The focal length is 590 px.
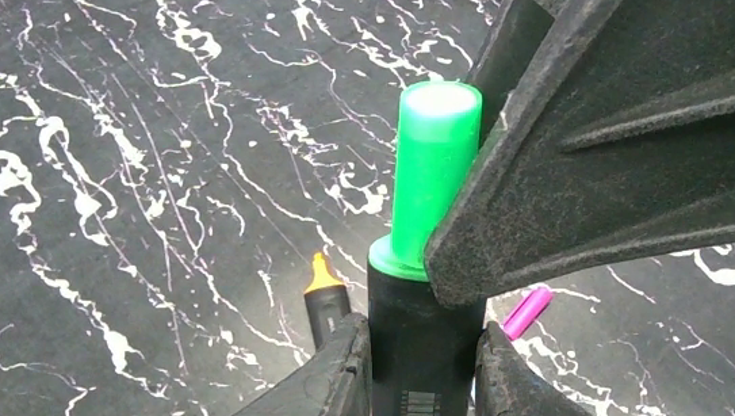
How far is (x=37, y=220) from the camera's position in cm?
42.8

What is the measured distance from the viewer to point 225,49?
19.49 inches

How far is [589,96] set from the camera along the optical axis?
0.296ft

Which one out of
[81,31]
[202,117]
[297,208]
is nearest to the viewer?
[297,208]

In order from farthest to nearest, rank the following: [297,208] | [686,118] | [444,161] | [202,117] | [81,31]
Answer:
[81,31], [202,117], [297,208], [444,161], [686,118]

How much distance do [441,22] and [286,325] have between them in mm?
285

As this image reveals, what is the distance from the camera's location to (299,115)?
1.513 ft

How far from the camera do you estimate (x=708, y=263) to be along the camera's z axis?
1.270 ft

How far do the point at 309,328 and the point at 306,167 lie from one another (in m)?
0.122

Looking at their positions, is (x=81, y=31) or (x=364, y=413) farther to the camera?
(x=81, y=31)

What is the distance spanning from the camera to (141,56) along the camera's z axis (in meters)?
0.495

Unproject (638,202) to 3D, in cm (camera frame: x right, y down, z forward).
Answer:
(4.7, -0.1, 9.7)

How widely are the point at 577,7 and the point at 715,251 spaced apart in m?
0.380

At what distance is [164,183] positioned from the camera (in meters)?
0.438

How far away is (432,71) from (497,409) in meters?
0.416

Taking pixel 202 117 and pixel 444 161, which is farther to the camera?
pixel 202 117

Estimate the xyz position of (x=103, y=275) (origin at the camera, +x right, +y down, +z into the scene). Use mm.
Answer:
(-174, 46, 406)

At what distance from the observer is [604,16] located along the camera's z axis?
3.24 inches

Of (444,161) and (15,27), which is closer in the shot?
(444,161)

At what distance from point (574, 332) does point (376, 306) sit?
0.282 metres

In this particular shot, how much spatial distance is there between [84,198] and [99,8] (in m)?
0.180

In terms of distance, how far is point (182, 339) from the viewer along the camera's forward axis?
15.06 inches

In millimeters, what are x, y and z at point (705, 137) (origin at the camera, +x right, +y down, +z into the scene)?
(56, -12, 92)
